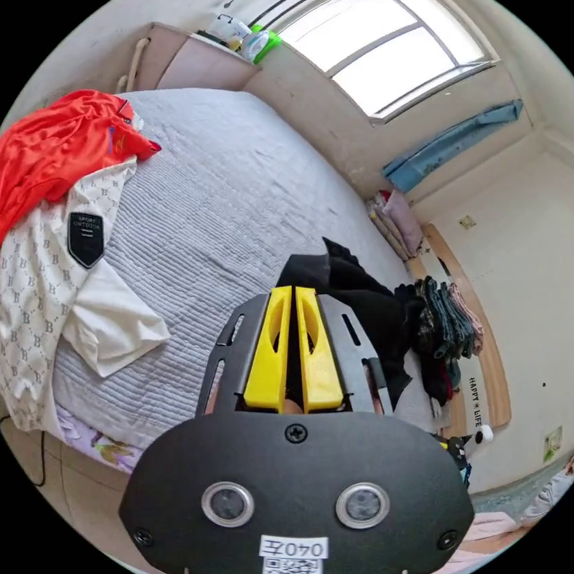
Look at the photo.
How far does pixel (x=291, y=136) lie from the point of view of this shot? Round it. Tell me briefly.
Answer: Looks like 1.20 m.
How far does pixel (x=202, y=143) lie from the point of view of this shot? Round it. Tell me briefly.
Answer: Looks like 0.47 m.
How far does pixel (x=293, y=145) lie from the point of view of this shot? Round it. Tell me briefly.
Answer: Looks like 1.12 m.
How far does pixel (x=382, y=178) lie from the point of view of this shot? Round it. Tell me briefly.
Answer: Looks like 1.69 m.
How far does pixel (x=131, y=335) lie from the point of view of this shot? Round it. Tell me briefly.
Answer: Looks like 0.19 m.
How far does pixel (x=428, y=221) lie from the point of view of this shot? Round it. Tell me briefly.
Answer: Looks like 1.83 m.
